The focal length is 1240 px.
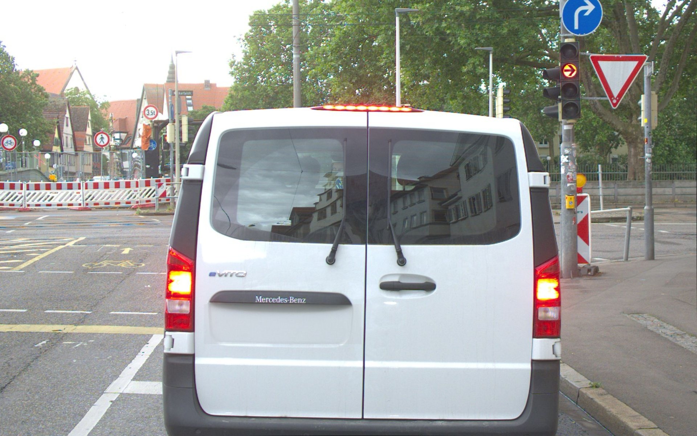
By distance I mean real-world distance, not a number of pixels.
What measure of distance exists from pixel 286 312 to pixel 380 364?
0.47 meters

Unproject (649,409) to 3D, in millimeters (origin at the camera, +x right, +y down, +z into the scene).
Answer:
(1952, 1252, 7995)

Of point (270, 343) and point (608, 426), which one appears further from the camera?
point (608, 426)

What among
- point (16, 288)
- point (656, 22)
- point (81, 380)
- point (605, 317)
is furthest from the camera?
point (656, 22)

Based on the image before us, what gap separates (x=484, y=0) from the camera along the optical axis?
42.0 m

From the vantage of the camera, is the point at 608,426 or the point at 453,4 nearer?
the point at 608,426

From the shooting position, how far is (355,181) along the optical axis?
5.48m

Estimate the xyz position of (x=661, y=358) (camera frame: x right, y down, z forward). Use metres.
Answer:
(2.59, 1.18, 10.22)

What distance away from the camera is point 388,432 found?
17.8 feet

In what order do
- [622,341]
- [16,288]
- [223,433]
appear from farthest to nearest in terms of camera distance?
[16,288] → [622,341] → [223,433]

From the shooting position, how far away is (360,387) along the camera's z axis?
17.9ft

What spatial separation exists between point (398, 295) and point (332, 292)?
0.29 meters

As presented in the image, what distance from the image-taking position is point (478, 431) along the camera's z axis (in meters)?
5.46

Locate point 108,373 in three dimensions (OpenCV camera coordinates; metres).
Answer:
(-1.85, 1.24, 9.69)

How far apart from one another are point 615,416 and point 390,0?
37.3 metres

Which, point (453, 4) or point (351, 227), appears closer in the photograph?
point (351, 227)

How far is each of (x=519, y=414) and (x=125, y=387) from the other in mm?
4342

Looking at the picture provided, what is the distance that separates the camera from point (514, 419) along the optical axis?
5.53 m

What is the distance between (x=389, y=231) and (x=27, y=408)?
3.86 m

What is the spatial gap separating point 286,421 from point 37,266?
1413 cm

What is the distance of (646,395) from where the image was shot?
27.9 ft

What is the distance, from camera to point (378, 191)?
5494 mm

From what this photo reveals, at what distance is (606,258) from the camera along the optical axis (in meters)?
22.3
